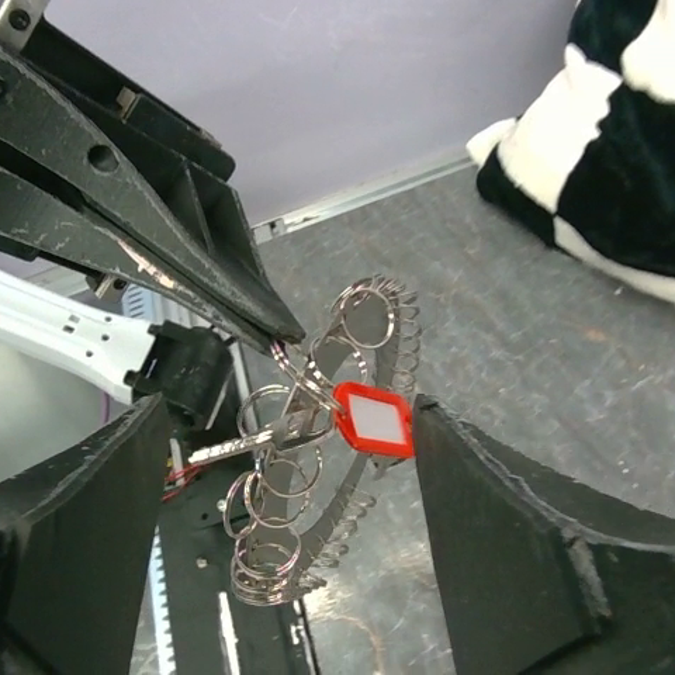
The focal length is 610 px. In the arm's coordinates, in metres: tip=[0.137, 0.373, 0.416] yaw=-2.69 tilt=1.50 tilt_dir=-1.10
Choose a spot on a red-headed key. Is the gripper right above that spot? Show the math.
Red-headed key: at (376, 411)
Where the gripper would land: (411, 650)
Error right in the picture ≈ 0.018 m (measured in the arm's xy plane; from this camera angle, the point appears left of the landing spot)
Error up in the picture ≈ 0.020 m
Picture right, in the arm's axes = (cos(yaw), sin(yaw)) = (cos(-2.69), sin(-2.69)) = (-0.900, -0.436)
Picture up, in the arm's axes = (-sin(yaw), cos(yaw)) = (0.436, -0.900)
Move = error right × picture right + error up × picture up = 0.018 × (-0.900, -0.436) + 0.020 × (0.436, -0.900) = (-0.007, -0.026) m
Goal = tip + move = (0.137, 0.373) + (-0.007, -0.026) = (0.130, 0.347) m
Length of the move = √((-0.007)² + (-0.026)²) = 0.027 m
Lined up (within 0.02 m)? 0.027 ≥ 0.02, so no
